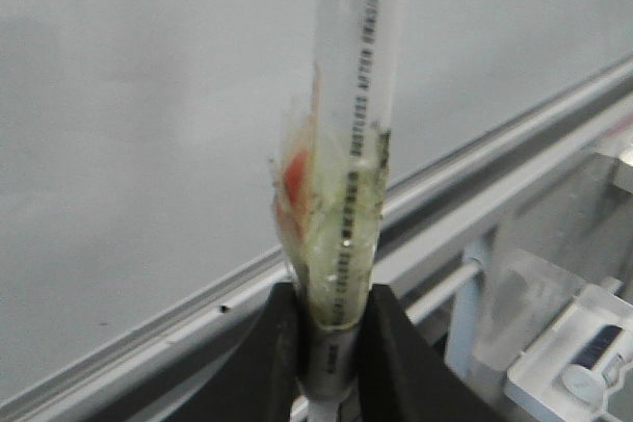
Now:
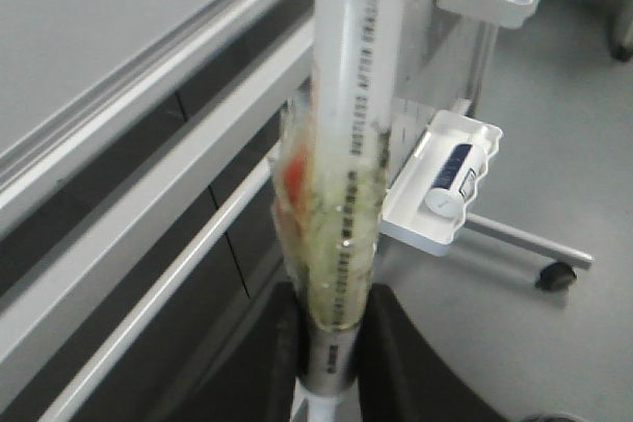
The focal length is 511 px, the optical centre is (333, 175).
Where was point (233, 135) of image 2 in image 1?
[426, 259]
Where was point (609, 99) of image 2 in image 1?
out of view
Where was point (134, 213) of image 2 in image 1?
hidden
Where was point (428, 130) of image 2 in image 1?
[575, 302]
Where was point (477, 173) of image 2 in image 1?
[625, 360]
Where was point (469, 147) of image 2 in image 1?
[618, 330]
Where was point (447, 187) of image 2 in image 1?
[589, 367]
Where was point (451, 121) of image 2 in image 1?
[601, 298]
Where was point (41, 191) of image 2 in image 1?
hidden
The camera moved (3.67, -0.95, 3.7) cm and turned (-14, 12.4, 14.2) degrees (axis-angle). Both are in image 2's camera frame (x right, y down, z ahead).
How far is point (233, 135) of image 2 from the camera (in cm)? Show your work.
Match in image 1: (426, 259)
Lens distortion: small
Without the rotation = (426, 259) rotated by (14, -12.4, -14.2) degrees = (317, 123)
Disparity in x = 317 - 233 = 84 px
Pixels from centre = 317 - 333 = -16 px
Depth = (focal length * move right - pixels from centre * move ahead) / disparity = (511 * 3.67 - (-16) * 3.7) / 84 = (1875.37 - (-59.2)) / 84 = 1934.57 / 84 = 23.0 cm
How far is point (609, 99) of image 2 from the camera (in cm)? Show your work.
Match in image 1: out of view, so can't triangulate
Depth by eye ≈ 136.4 cm
